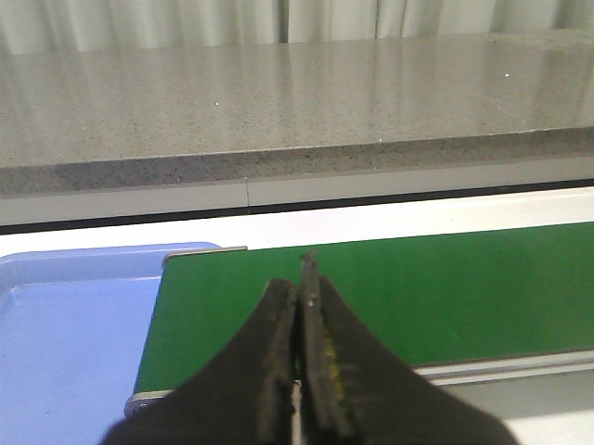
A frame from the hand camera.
[INFO] depth reading for the point at (359, 130) (cm): 61.3
[INFO] depth reading for the point at (203, 141) (cm): 59.8
[INFO] depth reading for the point at (349, 350) (cm): 7.3
[INFO] depth reading for the point at (257, 26) (cm): 103.8
[INFO] depth reading for the point at (110, 388) (cm): 38.2
[INFO] depth reading for the point at (481, 300) (cm): 36.9
[INFO] camera range to the point at (535, 277) (cm): 39.0
